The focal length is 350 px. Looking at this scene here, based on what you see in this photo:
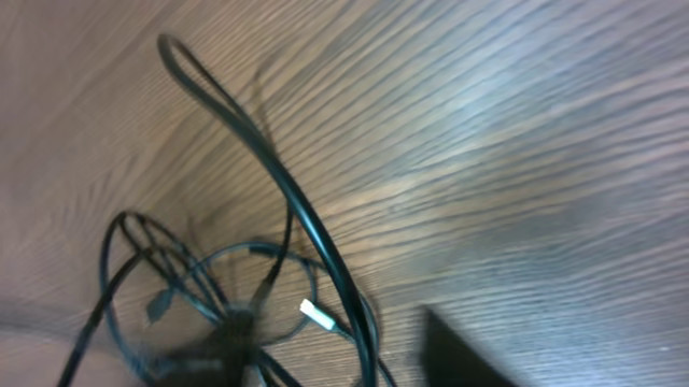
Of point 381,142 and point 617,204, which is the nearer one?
point 617,204

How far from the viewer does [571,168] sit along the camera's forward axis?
0.635 ft

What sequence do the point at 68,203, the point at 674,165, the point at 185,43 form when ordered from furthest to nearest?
the point at 68,203 → the point at 185,43 → the point at 674,165

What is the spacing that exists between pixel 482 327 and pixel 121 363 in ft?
1.321

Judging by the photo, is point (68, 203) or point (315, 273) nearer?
point (315, 273)

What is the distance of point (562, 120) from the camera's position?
19.2cm

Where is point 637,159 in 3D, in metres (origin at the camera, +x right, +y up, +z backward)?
(0.155, 0.017, -0.181)

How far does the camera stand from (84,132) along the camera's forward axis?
14.64 inches

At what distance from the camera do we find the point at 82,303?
1.365 feet

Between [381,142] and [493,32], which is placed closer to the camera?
[493,32]

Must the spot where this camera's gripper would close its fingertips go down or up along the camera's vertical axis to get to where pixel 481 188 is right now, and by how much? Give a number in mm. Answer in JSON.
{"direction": "up", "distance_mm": 37}

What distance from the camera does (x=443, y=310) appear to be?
23.4cm

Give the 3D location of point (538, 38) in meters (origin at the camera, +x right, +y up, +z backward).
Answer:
(0.109, 0.085, -0.192)

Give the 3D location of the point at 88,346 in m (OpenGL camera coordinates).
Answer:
(-0.309, -0.189, -0.423)

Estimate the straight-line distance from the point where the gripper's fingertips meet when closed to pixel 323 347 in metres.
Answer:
0.205

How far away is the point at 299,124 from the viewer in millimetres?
261

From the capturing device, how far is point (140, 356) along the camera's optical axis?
0.381 metres

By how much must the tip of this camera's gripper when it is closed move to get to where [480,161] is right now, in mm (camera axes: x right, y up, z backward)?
(85, 53, -118)

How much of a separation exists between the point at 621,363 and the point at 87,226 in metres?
0.489

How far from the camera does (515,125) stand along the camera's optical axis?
20.2 centimetres

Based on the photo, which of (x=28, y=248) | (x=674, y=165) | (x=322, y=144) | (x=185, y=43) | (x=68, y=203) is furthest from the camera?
(x=28, y=248)

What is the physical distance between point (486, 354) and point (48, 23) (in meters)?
0.521

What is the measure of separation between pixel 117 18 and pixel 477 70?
0.330 meters

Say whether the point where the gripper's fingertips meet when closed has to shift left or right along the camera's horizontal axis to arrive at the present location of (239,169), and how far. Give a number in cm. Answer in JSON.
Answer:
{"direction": "left", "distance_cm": 8.4}

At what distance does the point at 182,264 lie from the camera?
1.096ft

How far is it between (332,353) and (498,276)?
0.142m

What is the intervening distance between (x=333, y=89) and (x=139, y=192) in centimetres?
23.2
